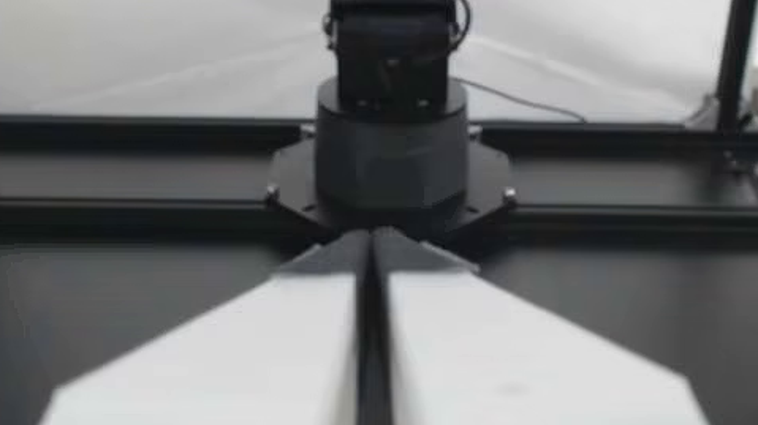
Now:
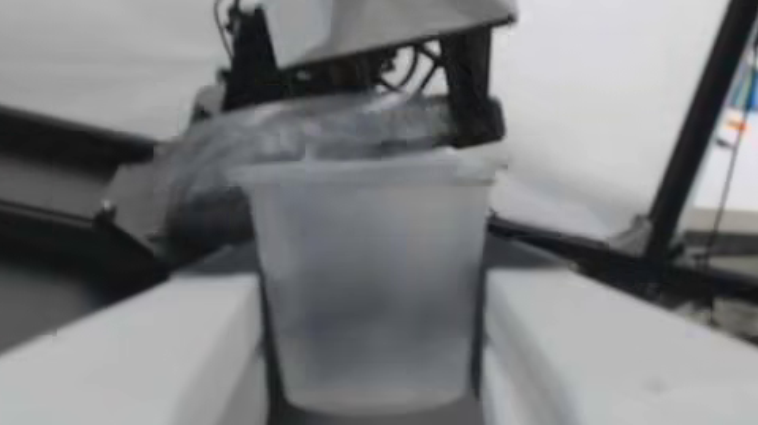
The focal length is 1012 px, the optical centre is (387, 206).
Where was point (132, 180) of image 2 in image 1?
[287, 162]
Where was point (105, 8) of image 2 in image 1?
[239, 14]
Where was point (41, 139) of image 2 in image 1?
[215, 138]
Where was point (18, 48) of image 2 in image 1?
[181, 61]
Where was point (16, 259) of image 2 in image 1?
[218, 242]
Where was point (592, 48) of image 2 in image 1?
out of view
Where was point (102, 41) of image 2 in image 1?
[243, 40]
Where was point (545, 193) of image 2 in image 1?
[628, 89]
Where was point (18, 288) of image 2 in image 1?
[223, 264]
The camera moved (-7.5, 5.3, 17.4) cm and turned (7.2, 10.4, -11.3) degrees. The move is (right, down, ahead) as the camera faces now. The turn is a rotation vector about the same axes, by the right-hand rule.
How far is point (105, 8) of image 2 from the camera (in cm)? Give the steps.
Match in image 1: (239, 14)
Lens distortion: small
Corrected for the turn = (239, 14) rotated by (-7.2, -10.4, 11.3) degrees = (79, 94)
Shift in y = 94 − 8 = 86 px
Pixels from centre = 94 − 206 = -112 px
Depth = (focal length × move down − pixels from centre × move ahead) / shift = (1012 × 5.3 − (-112) × 17.4) / 86 = (5363.6 − (-1948.8)) / 86 = 7312.4 / 86 = 85.0 cm
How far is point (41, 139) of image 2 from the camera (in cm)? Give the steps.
Match in image 1: (215, 138)
Lens distortion: small
Corrected for the turn = (215, 138) rotated by (-7.2, -10.4, 11.3) degrees = (25, 212)
Shift in y = 212 − 139 = 73 px
Pixels from centre = 212 − 206 = 6 px
Depth = (focal length × move down − pixels from centre × move ahead) / shift = (1012 × 5.3 − 6 × 17.4) / 73 = (5363.6 − 104.4) / 73 = 5259.2 / 73 = 72.0 cm
